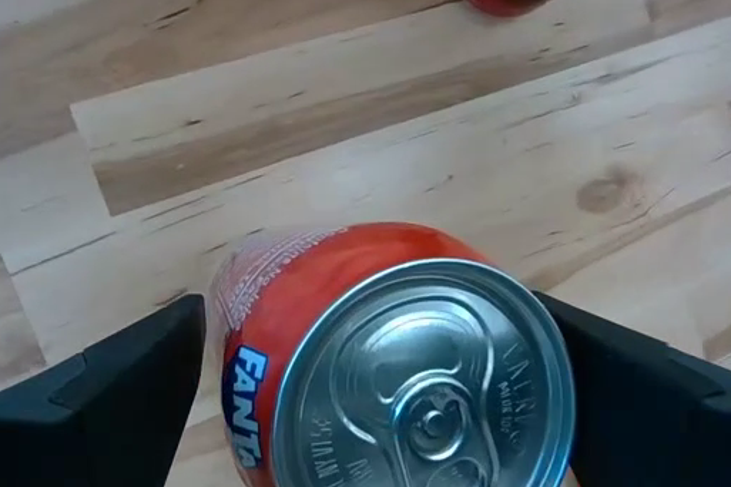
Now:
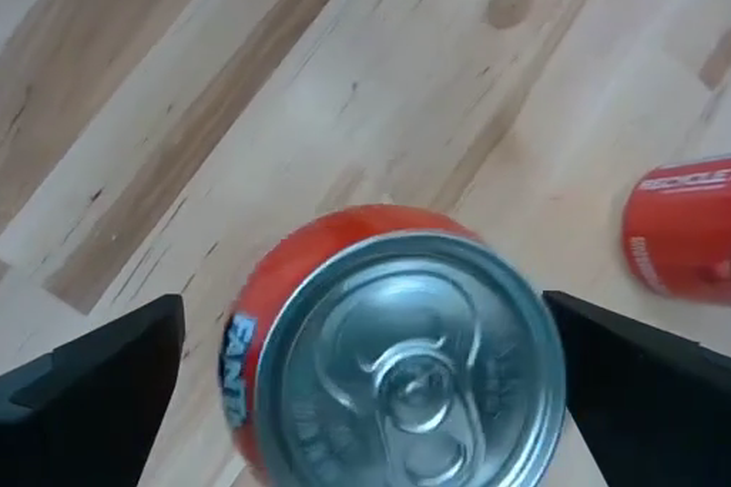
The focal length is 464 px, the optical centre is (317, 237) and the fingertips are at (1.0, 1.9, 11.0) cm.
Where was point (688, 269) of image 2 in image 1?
out of view
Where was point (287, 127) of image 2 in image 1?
[378, 173]
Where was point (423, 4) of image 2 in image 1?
[536, 152]
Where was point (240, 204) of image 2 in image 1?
[303, 209]
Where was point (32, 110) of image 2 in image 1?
[189, 18]
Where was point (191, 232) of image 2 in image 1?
[248, 206]
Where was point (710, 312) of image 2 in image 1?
out of view
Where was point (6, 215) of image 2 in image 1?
[105, 86]
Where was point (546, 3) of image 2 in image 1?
[627, 213]
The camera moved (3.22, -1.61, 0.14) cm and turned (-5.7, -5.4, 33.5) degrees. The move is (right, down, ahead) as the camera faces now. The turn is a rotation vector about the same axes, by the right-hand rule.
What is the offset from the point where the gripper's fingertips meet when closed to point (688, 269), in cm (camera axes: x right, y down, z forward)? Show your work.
Match in image 1: out of view, so can't triangulate
Estimated depth ≈ 18.3 cm
Right of the camera ≈ 14.9 cm
Down from the camera ≈ 1.3 cm
Offset = (right, down, depth) - fingertips = (14.9, 1.3, 18.3) - (1.0, 1.9, 11.0) = (13.9, -0.6, 7.3) cm
Would the fingertips close on that exact spot? no
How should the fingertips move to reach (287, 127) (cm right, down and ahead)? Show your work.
Match in image 1: (378, 173)
Lens distortion: small
Without the rotation = (378, 173) rotated by (5.7, 5.4, -33.5) degrees = (362, 90)
Shift in x = 362 - 287 = 75 px
Pixels from centre = 362 - 317 = 45 px
Depth = (focal length · move right - pixels from centre · move ahead) / shift = (464 · 3.22 - 45 · 0.14) / 75 = (1494.08 - 6.3) / 75 = 1487.78 / 75 = 19.8 cm
Right of the camera = (x - centre x) · depth / focal length = (287 - 317) · 19.8 / 464 = -1.3 cm
Down from the camera = (y - centre y) · depth / focal length = (127 - 237) · 19.8 / 464 = -4.7 cm
Offset = (right, down, depth) - fingertips = (-1.3, -4.7, 19.8) - (1.0, 1.9, 11.0) = (-2.3, -6.6, 8.8) cm
Would the fingertips close on that exact spot? no
